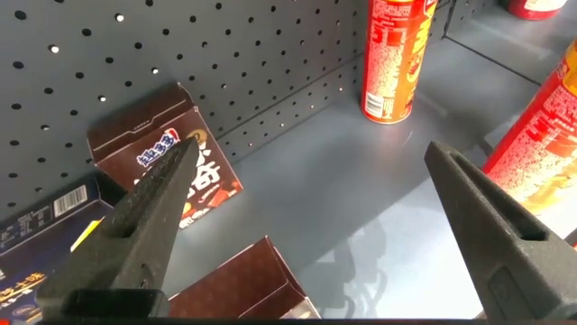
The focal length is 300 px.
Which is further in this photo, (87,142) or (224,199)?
(224,199)

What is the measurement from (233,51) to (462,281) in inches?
12.02

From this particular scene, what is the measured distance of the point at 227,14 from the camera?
26.2cm

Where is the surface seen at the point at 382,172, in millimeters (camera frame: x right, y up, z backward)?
(109, -11, -347)

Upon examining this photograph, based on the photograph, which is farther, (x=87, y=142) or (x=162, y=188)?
(x=87, y=142)

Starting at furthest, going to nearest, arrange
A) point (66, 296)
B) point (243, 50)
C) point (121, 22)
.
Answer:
point (243, 50) > point (121, 22) > point (66, 296)

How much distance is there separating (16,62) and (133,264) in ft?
0.732

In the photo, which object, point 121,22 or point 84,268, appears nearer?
point 84,268

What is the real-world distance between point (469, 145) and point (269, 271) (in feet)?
1.005

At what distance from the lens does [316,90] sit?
38.6 centimetres

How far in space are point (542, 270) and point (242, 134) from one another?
1.068 feet

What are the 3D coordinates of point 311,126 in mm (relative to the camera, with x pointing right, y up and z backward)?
(30, 50, -403)

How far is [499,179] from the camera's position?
26.8 cm

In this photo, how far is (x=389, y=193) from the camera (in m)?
0.332

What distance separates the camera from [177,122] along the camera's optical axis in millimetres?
248

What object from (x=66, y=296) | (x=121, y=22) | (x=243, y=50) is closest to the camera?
(x=66, y=296)

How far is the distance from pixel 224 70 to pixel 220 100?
34 millimetres

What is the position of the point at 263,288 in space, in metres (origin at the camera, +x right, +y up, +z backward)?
(-0.013, -0.063, -0.150)

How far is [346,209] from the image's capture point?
329 millimetres

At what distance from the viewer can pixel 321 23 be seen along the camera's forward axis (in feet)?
1.056

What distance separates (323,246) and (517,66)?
371 mm

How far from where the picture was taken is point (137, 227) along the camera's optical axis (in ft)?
0.252

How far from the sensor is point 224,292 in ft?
0.500
